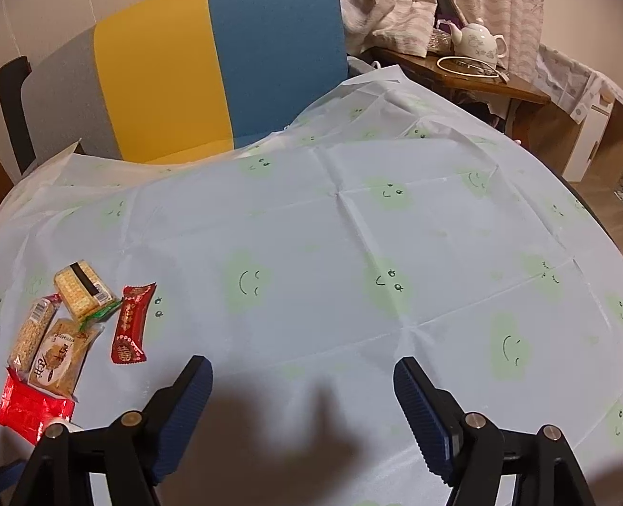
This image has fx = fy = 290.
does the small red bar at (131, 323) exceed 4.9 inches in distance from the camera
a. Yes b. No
a
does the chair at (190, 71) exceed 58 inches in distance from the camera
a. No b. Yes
a
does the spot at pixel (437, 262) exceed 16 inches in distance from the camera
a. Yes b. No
b
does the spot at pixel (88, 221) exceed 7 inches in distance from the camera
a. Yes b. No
a
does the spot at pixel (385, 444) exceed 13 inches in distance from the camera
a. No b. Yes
a
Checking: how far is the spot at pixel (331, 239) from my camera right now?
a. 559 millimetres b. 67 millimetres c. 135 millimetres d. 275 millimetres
d
